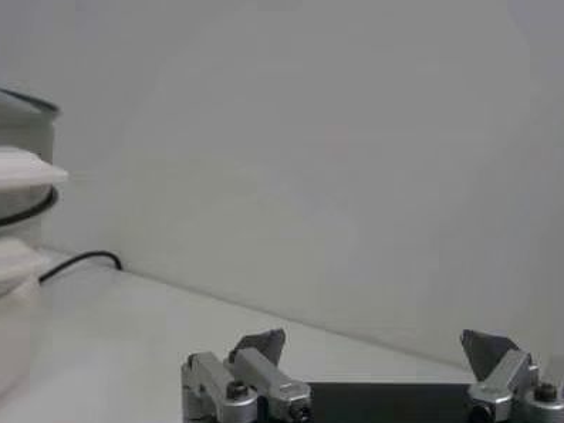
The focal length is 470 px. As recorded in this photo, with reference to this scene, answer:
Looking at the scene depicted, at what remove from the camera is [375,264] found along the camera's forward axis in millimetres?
538

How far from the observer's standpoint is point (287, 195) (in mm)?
566

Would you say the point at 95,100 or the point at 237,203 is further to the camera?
the point at 95,100

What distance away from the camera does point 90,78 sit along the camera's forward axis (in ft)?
2.113

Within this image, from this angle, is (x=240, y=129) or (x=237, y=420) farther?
(x=240, y=129)

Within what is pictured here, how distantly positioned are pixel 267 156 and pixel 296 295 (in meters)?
0.175

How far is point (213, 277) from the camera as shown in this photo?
625 mm

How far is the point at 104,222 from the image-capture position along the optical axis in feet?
2.209

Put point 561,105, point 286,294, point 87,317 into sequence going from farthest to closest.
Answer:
point 286,294 → point 87,317 → point 561,105

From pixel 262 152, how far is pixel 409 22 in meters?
0.222

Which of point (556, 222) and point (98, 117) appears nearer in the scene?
point (556, 222)

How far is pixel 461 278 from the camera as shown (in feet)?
1.649

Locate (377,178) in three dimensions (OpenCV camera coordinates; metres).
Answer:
(0.109, -0.038, 0.521)

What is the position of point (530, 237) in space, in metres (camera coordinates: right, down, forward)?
(0.268, 0.028, 0.467)

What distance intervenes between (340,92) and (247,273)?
0.251 metres

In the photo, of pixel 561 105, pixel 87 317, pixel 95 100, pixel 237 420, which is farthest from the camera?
pixel 95 100

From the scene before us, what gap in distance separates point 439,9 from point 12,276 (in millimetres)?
439

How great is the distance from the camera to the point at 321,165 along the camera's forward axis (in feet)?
1.786

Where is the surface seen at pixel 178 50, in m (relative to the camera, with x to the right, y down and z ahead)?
(-0.122, -0.194, 0.594)

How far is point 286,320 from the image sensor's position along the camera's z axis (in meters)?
0.588

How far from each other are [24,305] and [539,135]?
48.7 cm

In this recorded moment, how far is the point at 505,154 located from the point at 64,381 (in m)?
0.470

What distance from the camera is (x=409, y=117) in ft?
1.627
